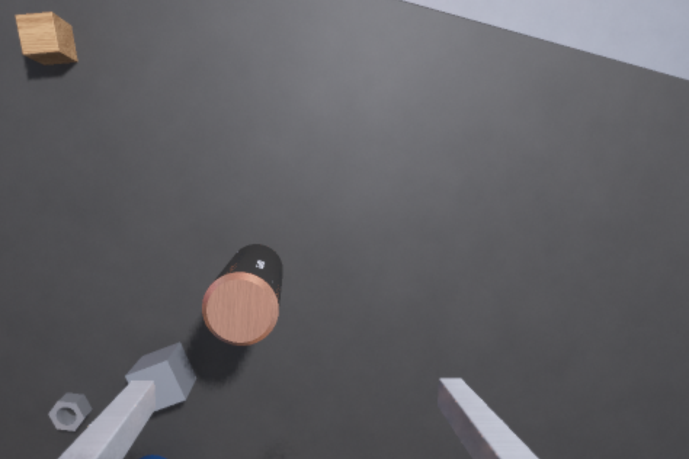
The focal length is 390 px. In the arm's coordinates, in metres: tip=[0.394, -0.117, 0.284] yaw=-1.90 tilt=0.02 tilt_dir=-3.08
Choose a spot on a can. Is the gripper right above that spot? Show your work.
Can: at (244, 297)
Going straight down, the gripper lands at: (294, 259)
Gap right in the picture ≈ -0.033 m
Gap up in the picture ≈ 0.000 m
Picture right, in the arm's axes = (cos(yaw), sin(yaw)) = (cos(-1.90), sin(-1.90)) = (-0.323, -0.946)
Picture up, in the arm's axes = (-sin(yaw), cos(yaw)) = (0.946, -0.323)
Move = gap right × picture right + gap up × picture up = -0.033 × (-0.323, -0.946) + 0.000 × (0.946, -0.323) = (0.011, 0.031) m
Target = tip + move = (0.394, -0.117) + (0.011, 0.031) = (0.405, -0.086) m
Length of the move = √(0.011² + 0.031²) = 0.033 m
Lined up (within 0.02 m)? 0.033 ≥ 0.02, so no
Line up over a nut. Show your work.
Nut: at (64, 416)
Going straight down, the gripper lands at: (294, 259)
Gap right in the picture ≈ -0.245 m
Gap up in the picture ≈ -0.166 m
Picture right, in the arm's axes = (cos(yaw), sin(yaw)) = (cos(-1.90), sin(-1.90)) = (-0.323, -0.946)
Picture up, in the arm's axes = (-sin(yaw), cos(yaw)) = (0.946, -0.323)
Move = gap right × picture right + gap up × picture up = -0.245 × (-0.323, -0.946) + (-0.166) × (0.946, -0.323) = (-0.078, 0.285) m
Target = tip + move = (0.394, -0.117) + (-0.078, 0.285) = (0.316, 0.168) m
Length of the move = √((-0.078)² + 0.285²) = 0.295 m
Already lined up (within 0.02 m)? 0.295 ≥ 0.02, so no
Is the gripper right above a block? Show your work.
Block: at (166, 375)
Going straight down, the gripper lands at: (294, 259)
Gap right in the picture ≈ -0.121 m
Gap up in the picture ≈ -0.103 m
Picture right, in the arm's axes = (cos(yaw), sin(yaw)) = (cos(-1.90), sin(-1.90)) = (-0.323, -0.946)
Picture up, in the arm's axes = (-sin(yaw), cos(yaw)) = (0.946, -0.323)
Move = gap right × picture right + gap up × picture up = -0.121 × (-0.323, -0.946) + (-0.103) × (0.946, -0.323) = (-0.058, 0.148) m
Target = tip + move = (0.394, -0.117) + (-0.058, 0.148) = (0.336, 0.031) m
Length of the move = √((-0.058)² + 0.148²) = 0.159 m
Lined up (within 0.02 m)? 0.159 ≥ 0.02, so no
